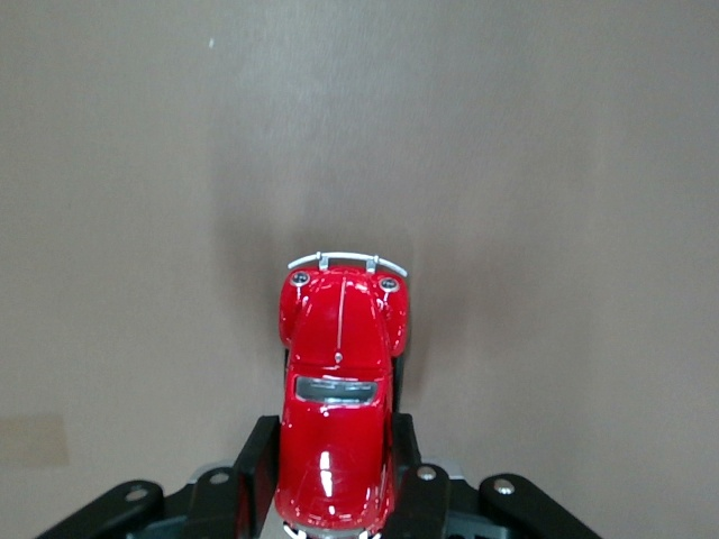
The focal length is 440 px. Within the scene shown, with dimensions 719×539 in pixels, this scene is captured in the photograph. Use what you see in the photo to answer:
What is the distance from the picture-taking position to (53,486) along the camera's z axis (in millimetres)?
176

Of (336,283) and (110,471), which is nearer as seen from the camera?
(336,283)

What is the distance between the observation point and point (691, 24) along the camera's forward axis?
151 millimetres

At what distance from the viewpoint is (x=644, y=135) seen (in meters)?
0.155

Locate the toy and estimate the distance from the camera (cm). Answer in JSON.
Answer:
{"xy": [337, 393], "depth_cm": 13.1}

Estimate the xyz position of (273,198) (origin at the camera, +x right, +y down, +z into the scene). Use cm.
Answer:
(-3.3, -2.8, 16.0)

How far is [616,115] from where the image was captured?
6.09 inches

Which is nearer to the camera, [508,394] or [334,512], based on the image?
[334,512]

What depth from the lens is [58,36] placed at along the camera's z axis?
6.08 inches

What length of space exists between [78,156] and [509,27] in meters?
0.163

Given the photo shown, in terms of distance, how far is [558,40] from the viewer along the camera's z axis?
0.498ft

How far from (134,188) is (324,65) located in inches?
3.26

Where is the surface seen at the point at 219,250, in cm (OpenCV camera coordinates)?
(-5.4, -0.9, 16.3)

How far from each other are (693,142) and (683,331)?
7.0 centimetres

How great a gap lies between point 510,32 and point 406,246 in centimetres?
8.4

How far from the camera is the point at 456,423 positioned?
17.0 centimetres

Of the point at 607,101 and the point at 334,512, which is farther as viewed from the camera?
the point at 607,101

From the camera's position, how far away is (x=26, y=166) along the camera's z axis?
0.526 ft
